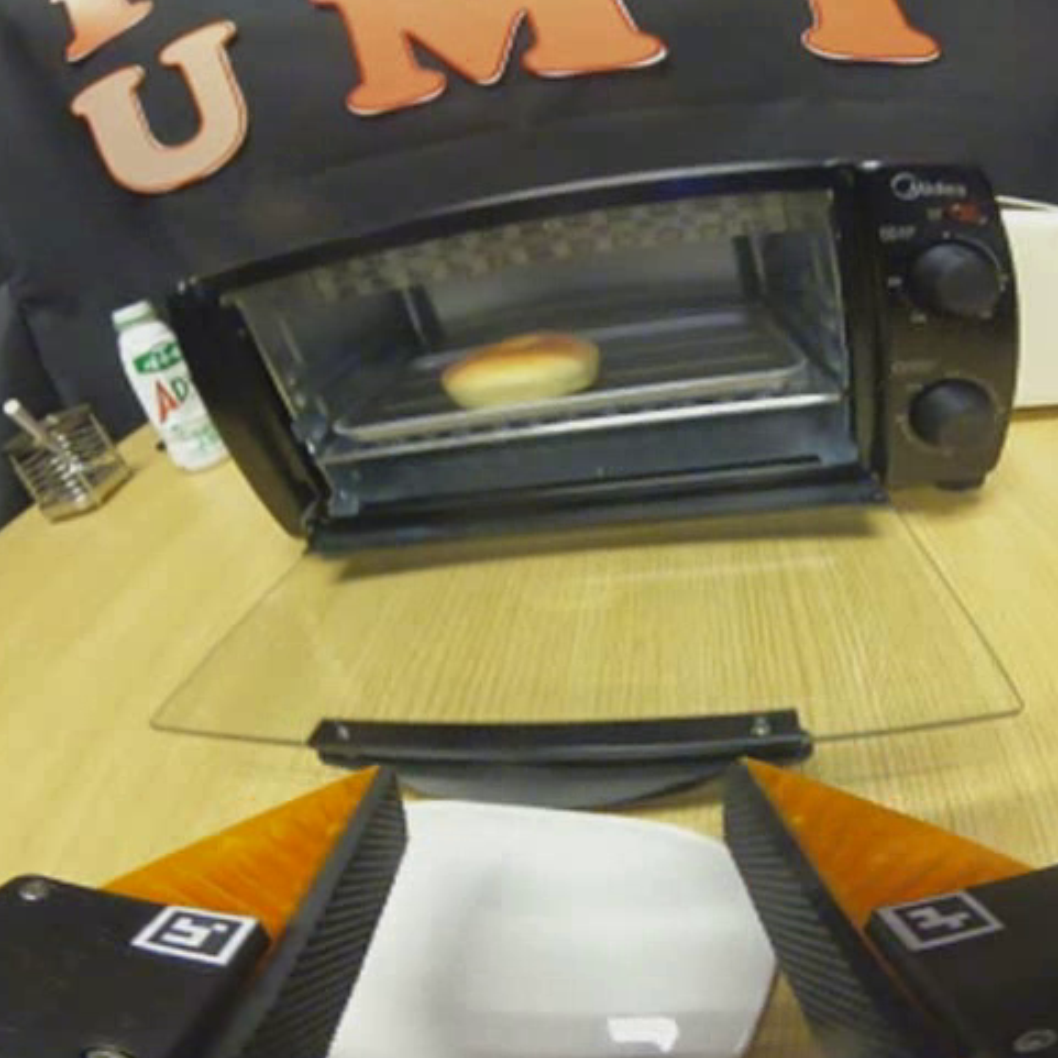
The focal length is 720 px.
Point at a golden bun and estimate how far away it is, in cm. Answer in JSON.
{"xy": [522, 370], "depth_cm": 33.2}
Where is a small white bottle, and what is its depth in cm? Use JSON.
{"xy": [170, 386], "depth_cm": 57.9}
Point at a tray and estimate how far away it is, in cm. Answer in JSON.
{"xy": [667, 370], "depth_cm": 35.2}
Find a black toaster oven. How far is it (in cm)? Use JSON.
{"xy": [935, 335], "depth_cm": 25.5}
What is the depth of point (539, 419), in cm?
34.3
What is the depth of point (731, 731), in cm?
18.6
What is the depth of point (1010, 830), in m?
0.157
